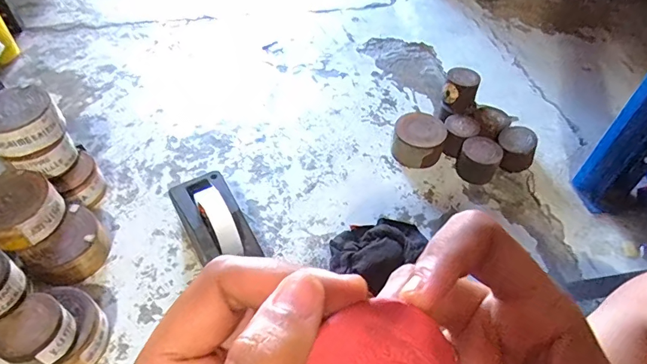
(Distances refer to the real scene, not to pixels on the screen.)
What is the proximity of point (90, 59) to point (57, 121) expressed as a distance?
0.44 m

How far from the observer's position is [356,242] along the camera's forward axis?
25.06 inches

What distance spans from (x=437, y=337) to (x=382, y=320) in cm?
2.0

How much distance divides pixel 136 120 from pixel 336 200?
428mm

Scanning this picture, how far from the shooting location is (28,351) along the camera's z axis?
443 millimetres

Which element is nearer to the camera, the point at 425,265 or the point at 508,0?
the point at 425,265

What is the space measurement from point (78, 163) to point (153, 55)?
0.40m

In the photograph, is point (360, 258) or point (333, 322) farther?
point (360, 258)

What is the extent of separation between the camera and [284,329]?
0.11m

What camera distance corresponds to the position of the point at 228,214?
0.53m

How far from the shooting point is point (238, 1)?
3.837 feet

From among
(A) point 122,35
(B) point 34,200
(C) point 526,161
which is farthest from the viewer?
(A) point 122,35

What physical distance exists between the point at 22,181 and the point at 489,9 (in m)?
1.09

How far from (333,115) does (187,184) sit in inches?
13.87

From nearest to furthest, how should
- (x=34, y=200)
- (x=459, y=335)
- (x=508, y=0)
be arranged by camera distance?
1. (x=459, y=335)
2. (x=34, y=200)
3. (x=508, y=0)

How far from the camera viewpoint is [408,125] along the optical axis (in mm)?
757

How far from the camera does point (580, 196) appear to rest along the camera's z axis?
0.69 meters

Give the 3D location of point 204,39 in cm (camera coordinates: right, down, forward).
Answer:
(-28.7, -34.3, 103.6)

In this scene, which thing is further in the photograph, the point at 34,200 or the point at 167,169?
the point at 167,169

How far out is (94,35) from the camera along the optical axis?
103.0cm

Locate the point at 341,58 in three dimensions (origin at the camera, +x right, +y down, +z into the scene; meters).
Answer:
(0.042, -0.286, 0.991)

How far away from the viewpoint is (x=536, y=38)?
1.00m

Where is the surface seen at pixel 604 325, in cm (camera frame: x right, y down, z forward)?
(23.5, 12.0, 35.8)
